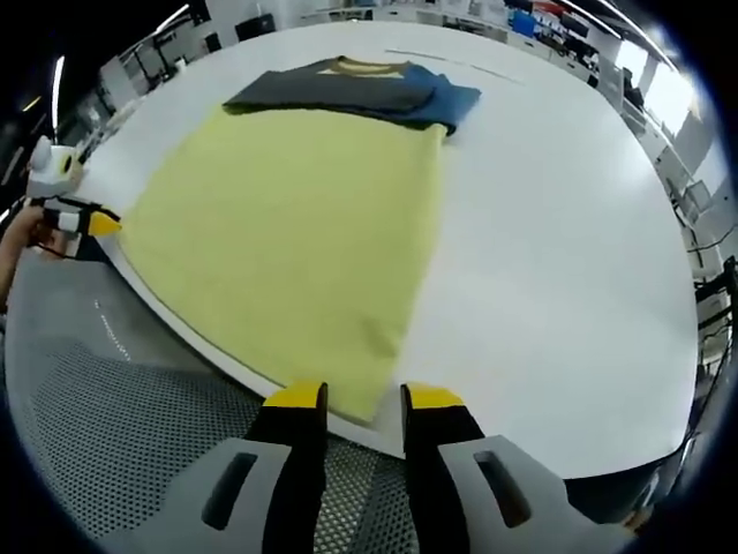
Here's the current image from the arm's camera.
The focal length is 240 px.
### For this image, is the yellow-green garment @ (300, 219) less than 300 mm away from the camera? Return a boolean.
True

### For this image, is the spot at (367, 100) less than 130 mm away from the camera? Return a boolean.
False

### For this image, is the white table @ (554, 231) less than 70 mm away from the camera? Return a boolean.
False

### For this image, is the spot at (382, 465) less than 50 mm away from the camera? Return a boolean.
False

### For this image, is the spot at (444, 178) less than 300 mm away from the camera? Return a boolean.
True

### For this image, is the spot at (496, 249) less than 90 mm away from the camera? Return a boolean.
False

